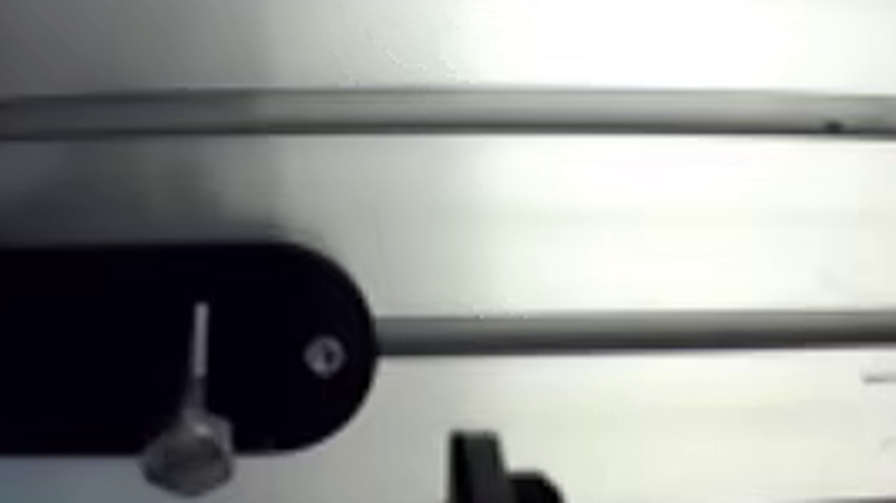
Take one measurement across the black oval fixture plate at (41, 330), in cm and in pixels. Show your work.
Real size: about 4.3 cm
Edges: (133, 245), (138, 450)
Size in pixels = sqrt((138 - 133)^2 + (450 - 245)^2) = 205 px
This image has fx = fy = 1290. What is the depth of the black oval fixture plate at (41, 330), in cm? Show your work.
Distance from the camera = focal length * real size / size in pixels = 1290 * 4.3 / 205 = 27.1 cm
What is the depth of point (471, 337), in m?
0.286
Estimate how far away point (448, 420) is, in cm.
28.7
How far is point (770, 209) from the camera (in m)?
0.275
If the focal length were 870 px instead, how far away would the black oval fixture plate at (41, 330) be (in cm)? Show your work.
Distance from the camera = focal length * real size / size in pixels = 870 * 4.3 / 205 = 18.2 cm
